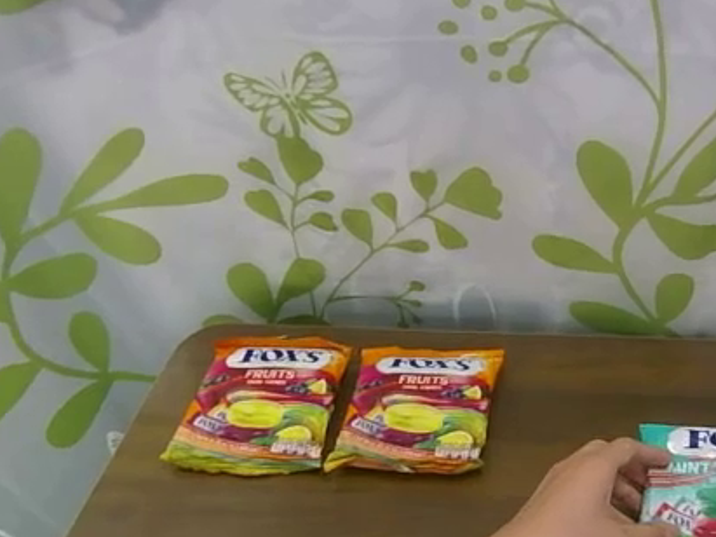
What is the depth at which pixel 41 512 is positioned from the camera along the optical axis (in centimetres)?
77.8

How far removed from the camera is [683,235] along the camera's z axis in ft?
2.246

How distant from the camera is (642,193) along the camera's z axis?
2.197 feet

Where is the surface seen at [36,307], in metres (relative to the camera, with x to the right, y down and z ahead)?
(-0.266, 0.041, 0.784)

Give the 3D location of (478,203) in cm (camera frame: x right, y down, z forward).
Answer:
(11.2, -6.7, 76.1)

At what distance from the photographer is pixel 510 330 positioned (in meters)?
0.859

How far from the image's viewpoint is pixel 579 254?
754mm

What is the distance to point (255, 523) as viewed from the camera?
0.678 meters

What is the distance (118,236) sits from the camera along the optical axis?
2.715 ft

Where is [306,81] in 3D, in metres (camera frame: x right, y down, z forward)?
(-0.036, -0.167, 0.715)

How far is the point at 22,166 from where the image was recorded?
74.8 cm

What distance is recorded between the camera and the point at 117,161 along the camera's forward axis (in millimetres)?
789
